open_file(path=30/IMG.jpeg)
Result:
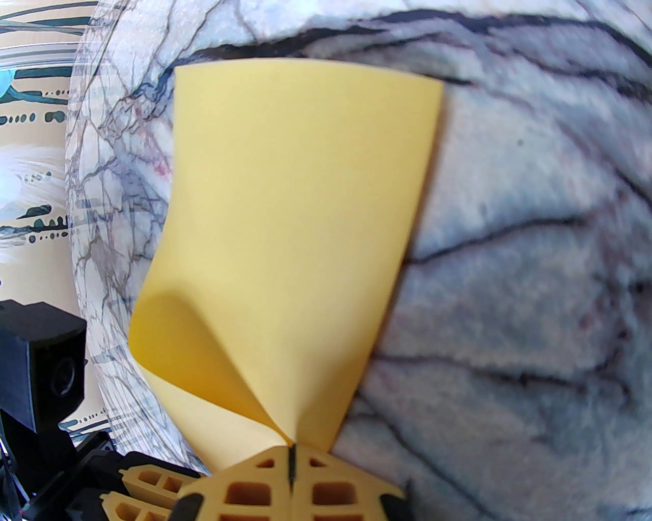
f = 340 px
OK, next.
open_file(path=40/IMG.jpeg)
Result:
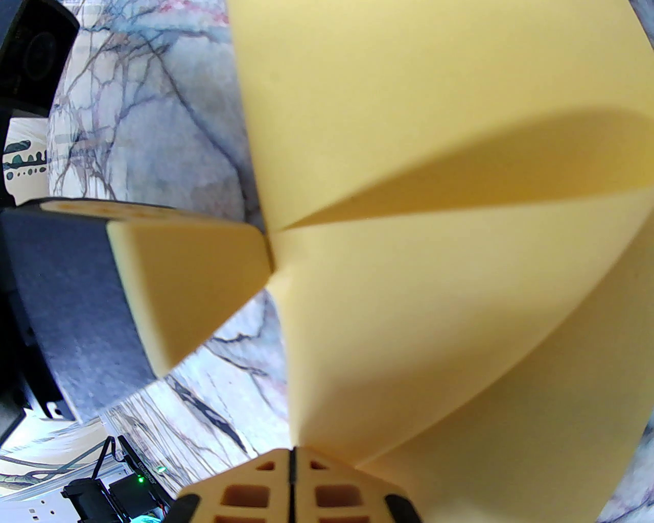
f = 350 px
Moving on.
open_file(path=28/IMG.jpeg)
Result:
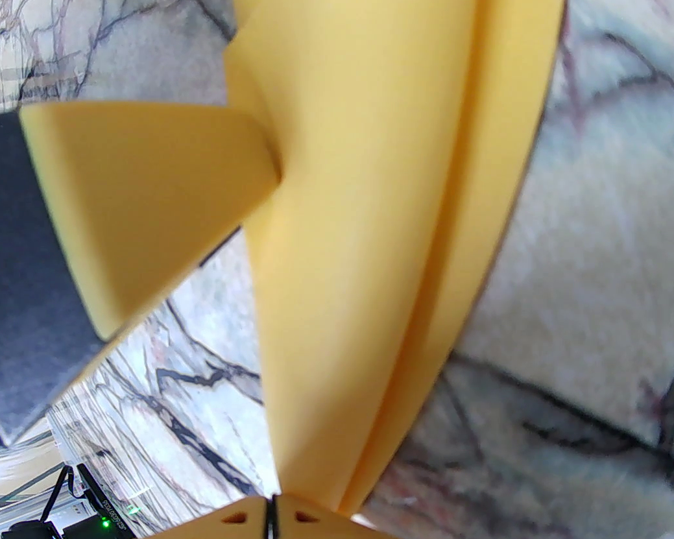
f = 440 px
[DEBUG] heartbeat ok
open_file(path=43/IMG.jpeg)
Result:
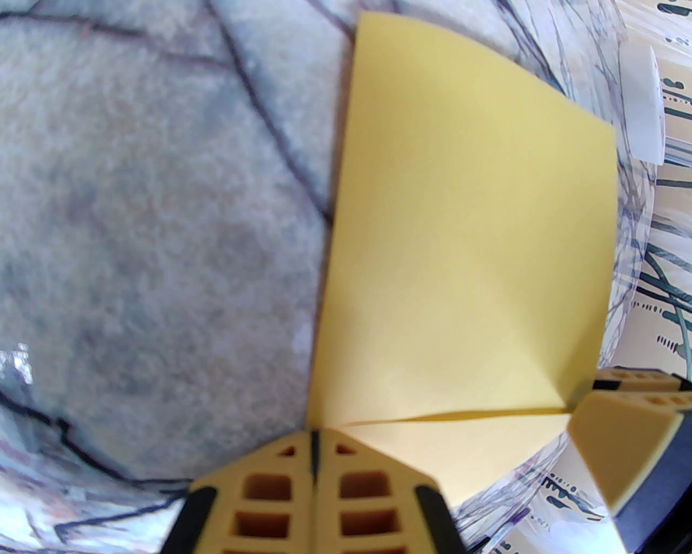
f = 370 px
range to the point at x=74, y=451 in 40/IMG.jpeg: 56 cm
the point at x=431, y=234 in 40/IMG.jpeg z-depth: 6 cm
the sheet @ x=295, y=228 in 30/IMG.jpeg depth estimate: 7 cm
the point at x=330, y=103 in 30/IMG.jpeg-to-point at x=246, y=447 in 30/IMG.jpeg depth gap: 5 cm
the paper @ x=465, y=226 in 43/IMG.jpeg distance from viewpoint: 8 cm
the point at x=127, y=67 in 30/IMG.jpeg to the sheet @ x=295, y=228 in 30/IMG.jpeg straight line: 17 cm
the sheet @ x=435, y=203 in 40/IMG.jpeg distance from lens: 6 cm
